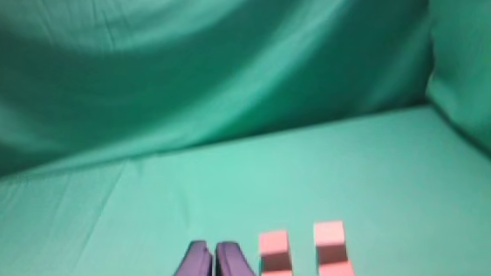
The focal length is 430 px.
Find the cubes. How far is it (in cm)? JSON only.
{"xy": [330, 242], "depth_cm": 44.0}
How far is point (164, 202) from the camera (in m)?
0.638
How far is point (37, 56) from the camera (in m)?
0.767
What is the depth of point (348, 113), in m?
0.733
